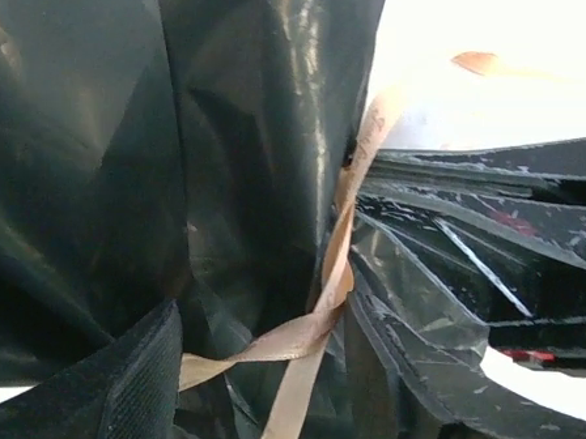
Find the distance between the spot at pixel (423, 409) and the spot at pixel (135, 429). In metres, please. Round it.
0.04 m
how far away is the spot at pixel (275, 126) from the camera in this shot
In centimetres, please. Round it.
13 cm
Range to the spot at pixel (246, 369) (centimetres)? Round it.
15 cm
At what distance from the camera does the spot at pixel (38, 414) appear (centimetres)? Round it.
7 cm
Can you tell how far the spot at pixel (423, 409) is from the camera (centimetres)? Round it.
8 cm
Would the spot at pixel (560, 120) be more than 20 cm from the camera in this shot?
yes
